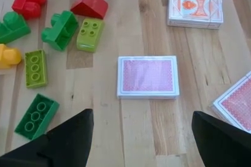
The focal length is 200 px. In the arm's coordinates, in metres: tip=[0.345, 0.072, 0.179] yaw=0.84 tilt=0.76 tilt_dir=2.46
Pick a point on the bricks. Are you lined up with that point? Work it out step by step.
Bricks: at (45, 115)
Spot straight below the gripper: (138, 148)
Gap right in the image ~ -0.137 m
Gap up in the image ~ 0.045 m
Image right, in the arm's axes = (cos(yaw), sin(yaw)) = (cos(0.84), sin(0.84)) = (0.667, 0.745)
Image up, in the arm's axes = (-sin(yaw), cos(yaw)) = (-0.745, 0.667)
Move = gap right * image right + gap up * image up = -0.137 * (0.667, 0.745) + 0.045 * (-0.745, 0.667) = (-0.125, -0.072) m
Goal = tip + move = (0.345, 0.072) + (-0.125, -0.072) = (0.220, 0.000) m
Distance to move = sqrt((-0.125)**2 + (-0.072)**2) = 0.144 m
Lined up (within 0.02 m)? 0.144 >= 0.02, so no
